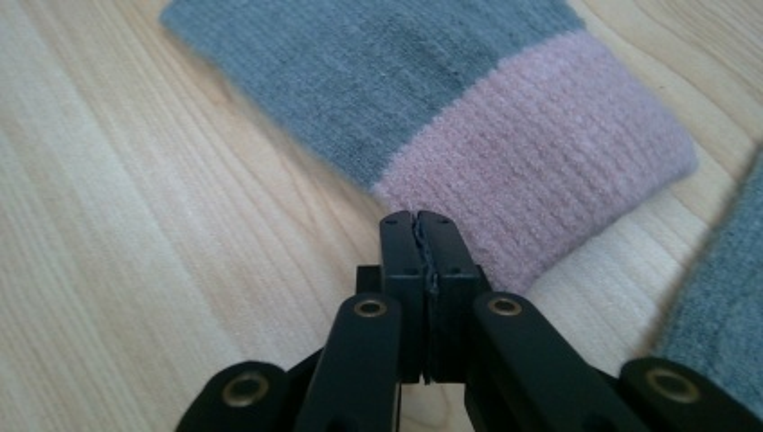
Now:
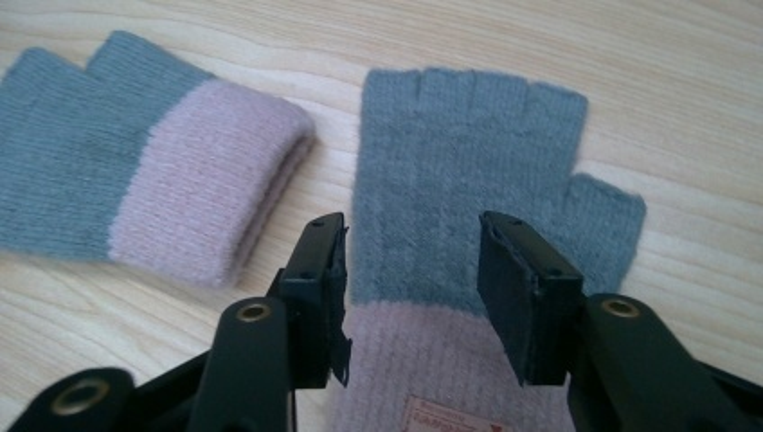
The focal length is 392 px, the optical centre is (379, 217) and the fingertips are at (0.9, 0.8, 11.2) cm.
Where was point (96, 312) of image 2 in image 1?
[313, 233]
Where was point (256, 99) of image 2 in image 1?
[645, 96]
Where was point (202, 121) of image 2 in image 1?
[573, 89]
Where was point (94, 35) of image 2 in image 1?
out of view
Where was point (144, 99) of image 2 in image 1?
[493, 12]
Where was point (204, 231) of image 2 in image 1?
[517, 236]
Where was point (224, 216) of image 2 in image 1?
[550, 233]
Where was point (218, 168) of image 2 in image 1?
[569, 164]
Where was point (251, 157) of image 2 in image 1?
[623, 177]
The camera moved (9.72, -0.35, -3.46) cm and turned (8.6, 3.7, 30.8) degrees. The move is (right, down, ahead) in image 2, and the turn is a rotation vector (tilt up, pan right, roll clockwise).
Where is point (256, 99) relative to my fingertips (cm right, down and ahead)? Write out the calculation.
In image 1: (645, 96)
Lens distortion: small
With the camera's turn undone = (645, 96) rotated by (-8.6, -3.7, -30.8) degrees = (523, 57)
Disparity in x = 523 - 256 = 267 px
Pixels from centre = 523 - 379 = 144 px
Depth = (focal length · move right - pixels from centre · move ahead) / disparity = (392 · 9.72 - 144 · (-3.46)) / 267 = (3810.24 - (-498.24)) / 267 = 4308.48 / 267 = 16.1 cm
Right of the camera = (x - centre x) · depth / focal length = (256 - 379) · 16.1 / 392 = -5.1 cm
Down from the camera = (y - centre y) · depth / focal length = (99 - 217) · 16.1 / 392 = -4.8 cm
Offset = (right, down, depth) - fingertips = (-5.1, -4.8, 16.1) - (0.9, 0.8, 11.2) = (-6.0, -5.6, 4.9) cm
Between the fingers? no
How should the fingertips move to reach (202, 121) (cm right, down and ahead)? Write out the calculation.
In image 1: (573, 89)
Lens distortion: small
With the camera's turn undone = (573, 89) rotated by (-8.6, -3.7, -30.8) degrees = (464, 83)
Disparity in x = 464 - 202 = 262 px
Pixels from centre = 464 - 379 = 85 px
Depth = (focal length · move right - pixels from centre · move ahead) / disparity = (392 · 9.72 - 85 · (-3.46)) / 262 = (3810.24 - (-294.1)) / 262 = 4104.34 / 262 = 15.7 cm
Right of the camera = (x - centre x) · depth / focal length = (202 - 379) · 15.7 / 392 = -7.1 cm
Down from the camera = (y - centre y) · depth / focal length = (121 - 217) · 15.7 / 392 = -3.8 cm
Offset = (right, down, depth) - fingertips = (-7.1, -3.8, 15.7) - (0.9, 0.8, 11.2) = (-8.0, -4.6, 4.5) cm
Between the fingers? no
